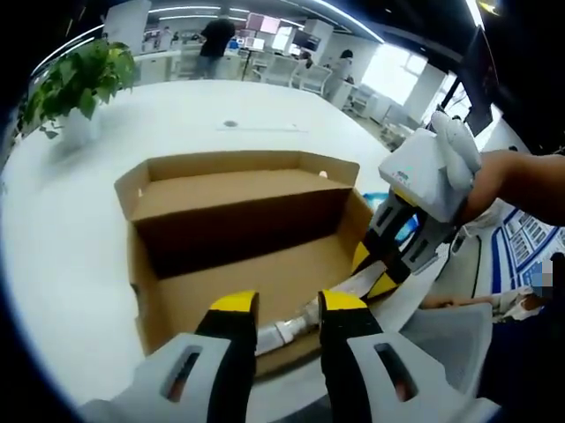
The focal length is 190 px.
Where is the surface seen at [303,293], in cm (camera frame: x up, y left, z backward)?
(-11.1, -1.8, -22.8)

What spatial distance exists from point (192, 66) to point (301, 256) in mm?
3121

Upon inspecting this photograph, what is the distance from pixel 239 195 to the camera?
20.1 cm

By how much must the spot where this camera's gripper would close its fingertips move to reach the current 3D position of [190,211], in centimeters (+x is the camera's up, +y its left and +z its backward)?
(4.9, 9.3, -3.7)

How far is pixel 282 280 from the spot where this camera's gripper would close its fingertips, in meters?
0.117

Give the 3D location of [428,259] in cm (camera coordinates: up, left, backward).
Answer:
(-4.8, -13.3, -13.6)

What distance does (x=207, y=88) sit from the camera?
632mm

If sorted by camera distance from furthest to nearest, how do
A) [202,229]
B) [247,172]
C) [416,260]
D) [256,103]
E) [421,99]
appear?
[421,99]
[256,103]
[247,172]
[202,229]
[416,260]

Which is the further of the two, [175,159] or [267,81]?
[267,81]

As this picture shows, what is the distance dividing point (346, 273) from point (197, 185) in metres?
0.253

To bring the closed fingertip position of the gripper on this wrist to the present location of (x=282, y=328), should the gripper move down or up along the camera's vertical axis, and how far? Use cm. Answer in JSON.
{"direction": "down", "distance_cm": 7.6}

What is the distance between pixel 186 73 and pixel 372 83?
4339 mm

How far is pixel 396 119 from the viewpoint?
3673 mm

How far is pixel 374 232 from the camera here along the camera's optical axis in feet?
0.653

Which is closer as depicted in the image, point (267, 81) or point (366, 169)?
point (366, 169)

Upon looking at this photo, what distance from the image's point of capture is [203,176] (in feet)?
0.917

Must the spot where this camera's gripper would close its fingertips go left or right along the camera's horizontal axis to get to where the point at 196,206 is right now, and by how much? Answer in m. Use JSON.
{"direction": "left", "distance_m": 0.088}

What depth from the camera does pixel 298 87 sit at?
8.362 ft

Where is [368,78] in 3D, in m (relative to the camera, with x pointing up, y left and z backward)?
(3.470, -2.101, -3.706)

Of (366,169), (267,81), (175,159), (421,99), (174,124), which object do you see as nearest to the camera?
(175,159)

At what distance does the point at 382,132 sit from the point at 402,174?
2708mm

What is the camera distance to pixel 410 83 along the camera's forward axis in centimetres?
307.9

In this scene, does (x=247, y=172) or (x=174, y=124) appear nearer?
(x=247, y=172)

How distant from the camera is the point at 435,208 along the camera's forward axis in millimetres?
98

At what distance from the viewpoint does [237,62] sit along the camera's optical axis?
2128 millimetres

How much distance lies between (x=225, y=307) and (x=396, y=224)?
0.186m

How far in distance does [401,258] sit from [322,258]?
5.12 inches
